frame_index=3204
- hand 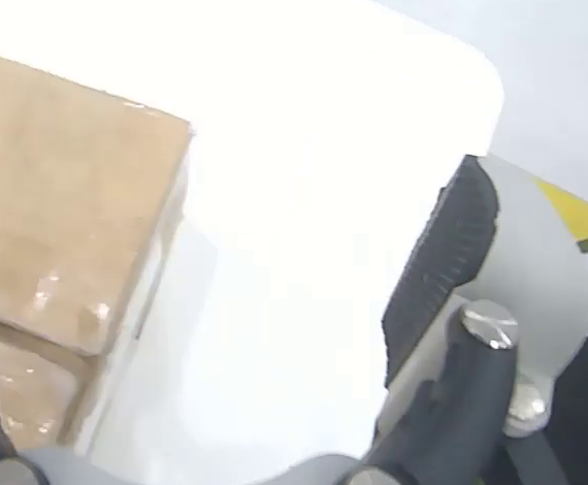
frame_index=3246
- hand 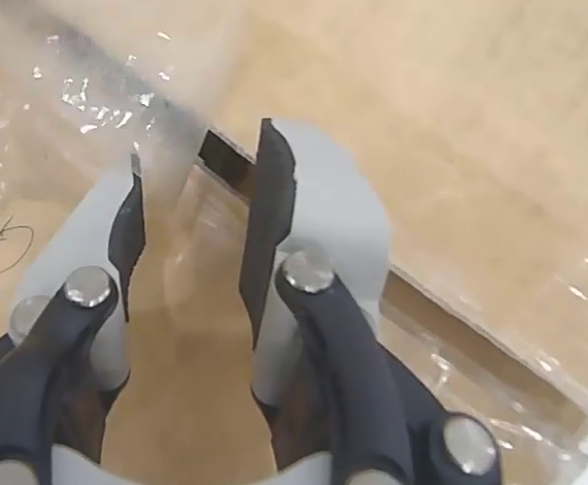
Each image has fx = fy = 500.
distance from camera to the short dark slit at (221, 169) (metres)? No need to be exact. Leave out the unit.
0.14
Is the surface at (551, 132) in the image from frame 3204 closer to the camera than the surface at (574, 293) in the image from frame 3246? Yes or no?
No.
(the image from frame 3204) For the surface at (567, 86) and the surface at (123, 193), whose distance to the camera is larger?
surface at (567, 86)
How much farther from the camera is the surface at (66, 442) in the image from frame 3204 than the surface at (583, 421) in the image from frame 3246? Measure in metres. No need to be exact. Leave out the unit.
0.06
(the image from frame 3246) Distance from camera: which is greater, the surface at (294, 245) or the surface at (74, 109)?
surface at (74, 109)
